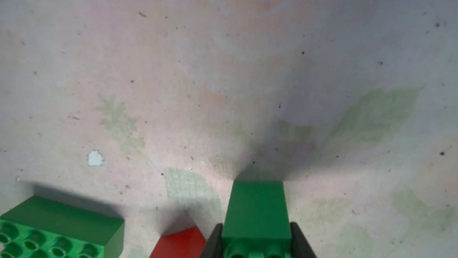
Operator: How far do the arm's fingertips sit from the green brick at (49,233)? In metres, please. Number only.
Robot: 0.128
